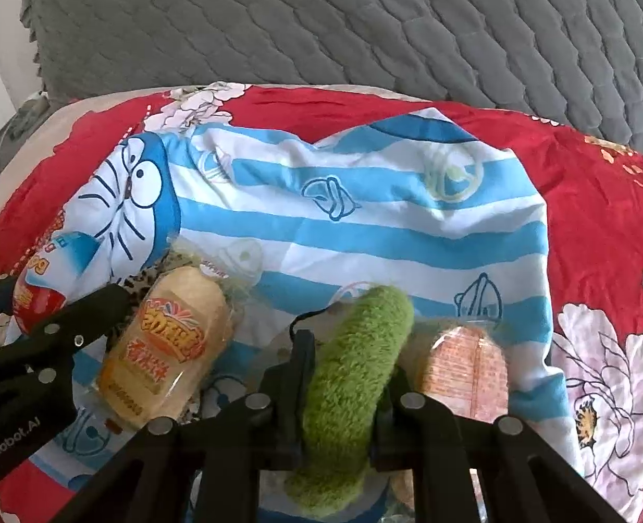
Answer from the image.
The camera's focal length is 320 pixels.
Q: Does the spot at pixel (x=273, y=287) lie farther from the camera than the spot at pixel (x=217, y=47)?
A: nope
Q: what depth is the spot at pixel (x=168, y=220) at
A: 8.6 inches
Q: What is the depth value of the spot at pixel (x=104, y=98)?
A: 15.5 inches
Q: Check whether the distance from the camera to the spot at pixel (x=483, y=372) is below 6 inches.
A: yep
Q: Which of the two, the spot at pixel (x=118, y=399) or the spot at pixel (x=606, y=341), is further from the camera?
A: the spot at pixel (x=606, y=341)
